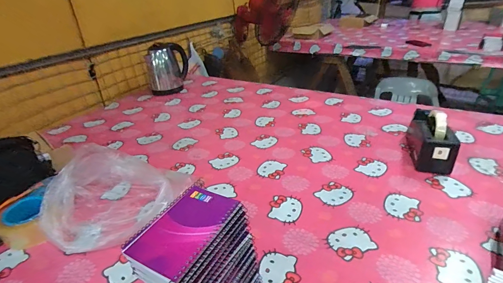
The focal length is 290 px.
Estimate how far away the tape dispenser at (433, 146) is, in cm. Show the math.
Edges: (435, 109), (435, 173)
Real span ≈ 17.0 cm
Apparent span = 173 - 109 = 64 px
Distance from the camera = focal length × real span / apparent span = 290 × 17.0 / 64 = 77.0 cm
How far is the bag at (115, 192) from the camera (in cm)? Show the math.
Edges: (39, 225), (193, 179)
Real span ≈ 37.1 cm
Apparent span = √((193 - 39)² + (225 - 179)²) = 161 px
Distance from the camera = focal length × real span / apparent span = 290 × 37.1 / 161 = 66.8 cm
